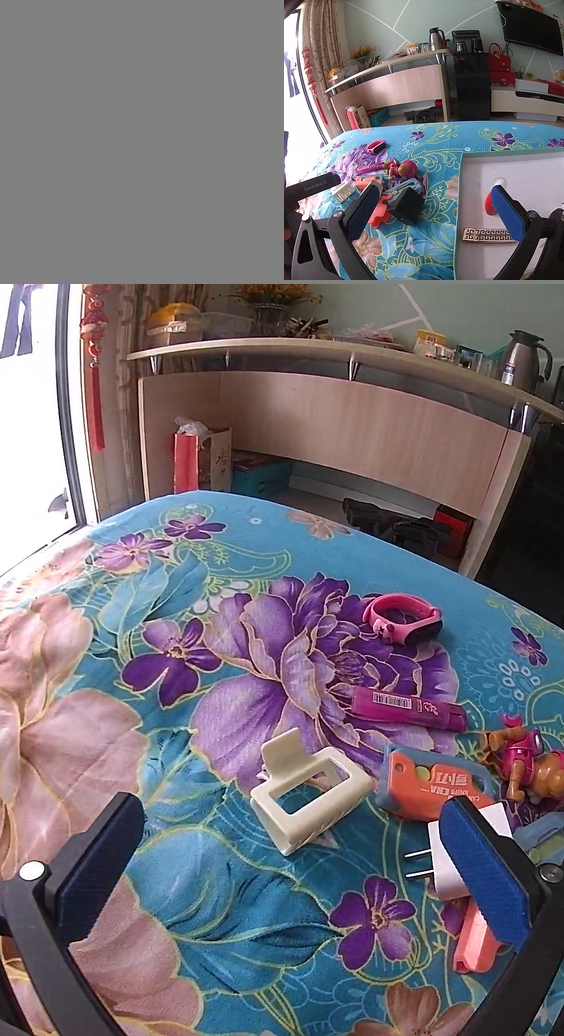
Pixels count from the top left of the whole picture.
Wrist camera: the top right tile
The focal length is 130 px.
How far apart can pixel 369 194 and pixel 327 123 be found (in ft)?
5.422

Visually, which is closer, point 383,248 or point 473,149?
point 383,248

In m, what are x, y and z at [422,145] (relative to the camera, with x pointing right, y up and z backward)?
(-0.004, -0.016, -0.357)

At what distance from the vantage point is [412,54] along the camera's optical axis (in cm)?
81.5

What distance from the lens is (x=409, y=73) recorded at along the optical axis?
133.5 centimetres

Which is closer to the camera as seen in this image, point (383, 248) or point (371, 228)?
point (383, 248)

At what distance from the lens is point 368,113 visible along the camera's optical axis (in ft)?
5.389

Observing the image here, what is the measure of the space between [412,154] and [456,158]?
0.371 feet

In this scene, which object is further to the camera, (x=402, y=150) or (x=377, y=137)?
(x=377, y=137)

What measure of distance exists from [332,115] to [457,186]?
166.1 cm

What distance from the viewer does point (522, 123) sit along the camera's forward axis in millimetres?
346

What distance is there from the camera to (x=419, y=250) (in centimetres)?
14.1

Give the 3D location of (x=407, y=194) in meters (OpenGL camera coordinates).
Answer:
(-0.027, -0.085, -0.196)

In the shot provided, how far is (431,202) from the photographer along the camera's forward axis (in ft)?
0.707

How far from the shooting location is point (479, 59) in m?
0.928

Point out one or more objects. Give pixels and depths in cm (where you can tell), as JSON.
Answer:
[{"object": "white box", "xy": [549, 179]}, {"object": "black cube", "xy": [407, 204], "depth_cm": 18.3}, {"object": "black cabinet", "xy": [472, 95], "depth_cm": 114.4}, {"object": "wooden counter", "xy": [396, 88], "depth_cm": 147.2}, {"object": "TV stand", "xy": [534, 103], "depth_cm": 98.9}, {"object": "patterned bar", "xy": [486, 235], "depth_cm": 12.7}]

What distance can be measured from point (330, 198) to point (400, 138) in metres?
0.277

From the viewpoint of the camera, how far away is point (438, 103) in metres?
1.485
